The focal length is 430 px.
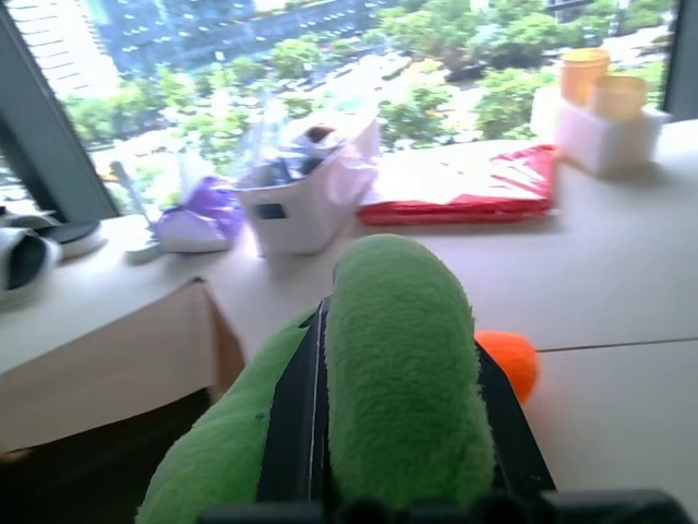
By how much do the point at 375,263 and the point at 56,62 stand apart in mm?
1333

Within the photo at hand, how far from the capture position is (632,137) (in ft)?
1.665

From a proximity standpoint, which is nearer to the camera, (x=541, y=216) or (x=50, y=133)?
(x=541, y=216)

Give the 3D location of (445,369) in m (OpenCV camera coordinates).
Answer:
(0.015, 0.016, 0.063)

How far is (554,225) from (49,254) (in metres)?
0.725

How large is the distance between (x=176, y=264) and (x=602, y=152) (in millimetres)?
557

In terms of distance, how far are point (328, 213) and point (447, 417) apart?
486mm

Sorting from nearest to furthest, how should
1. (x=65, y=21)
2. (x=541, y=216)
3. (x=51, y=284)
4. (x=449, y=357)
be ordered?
(x=449, y=357)
(x=541, y=216)
(x=51, y=284)
(x=65, y=21)

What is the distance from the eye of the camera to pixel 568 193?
47.0 cm

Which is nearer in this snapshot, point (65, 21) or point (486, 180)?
point (486, 180)

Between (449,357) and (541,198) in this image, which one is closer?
(449,357)

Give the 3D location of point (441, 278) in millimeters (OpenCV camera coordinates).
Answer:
(18, 3, 78)

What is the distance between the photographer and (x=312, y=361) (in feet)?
0.252

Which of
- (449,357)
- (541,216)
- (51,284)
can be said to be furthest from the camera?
(51,284)

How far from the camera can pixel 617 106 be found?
19.56 inches

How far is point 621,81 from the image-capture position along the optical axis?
20.86 inches

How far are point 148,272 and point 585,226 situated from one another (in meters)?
0.537

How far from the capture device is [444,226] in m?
0.475

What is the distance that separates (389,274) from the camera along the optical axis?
76mm

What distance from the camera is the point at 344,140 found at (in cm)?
58.6

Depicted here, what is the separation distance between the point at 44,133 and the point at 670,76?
1.340 meters

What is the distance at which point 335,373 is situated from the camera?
0.065 meters

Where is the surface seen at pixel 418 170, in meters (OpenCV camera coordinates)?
(0.104, -0.127, 0.601)
